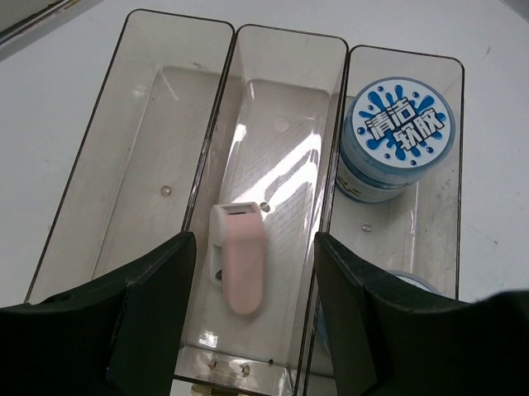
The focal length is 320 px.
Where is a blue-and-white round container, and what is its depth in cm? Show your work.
Pixel: (399, 127)
Edge pixels: (342, 134), (451, 147)
Size in the image = sqrt((451 - 342)^2 + (147 - 134)^2) = 110 px
True size ≈ 6.3 cm
Distance = focal length * true size / size in the image = 320 * 6.3 / 110 = 18.3 cm
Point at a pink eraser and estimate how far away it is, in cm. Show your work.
Pixel: (237, 231)
Edge pixels: (237, 204), (237, 313)
Size in the image = 313 - 204 = 109 px
True size ≈ 7.1 cm
Distance = focal length * true size / size in the image = 320 * 7.1 / 109 = 20.8 cm
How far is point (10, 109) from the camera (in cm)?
28.6
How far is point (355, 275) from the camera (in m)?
0.09
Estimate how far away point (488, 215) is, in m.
0.25
